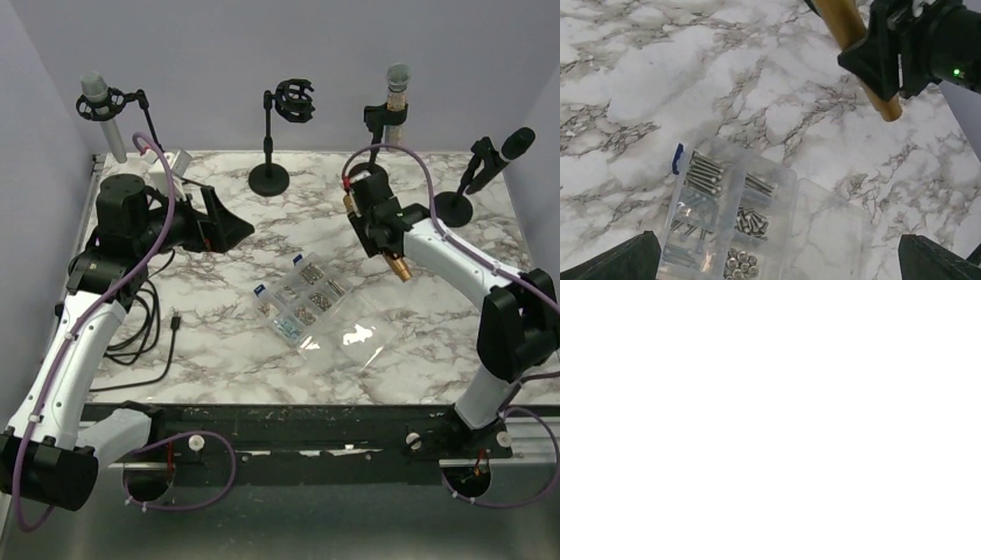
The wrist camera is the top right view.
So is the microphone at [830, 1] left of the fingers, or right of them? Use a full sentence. Relative to the gripper, the microphone at [830, 1] is on the right.
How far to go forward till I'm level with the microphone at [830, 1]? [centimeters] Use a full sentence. The approach depth from the fingertips to the microphone at [830, 1] is about 30.2 centimeters.
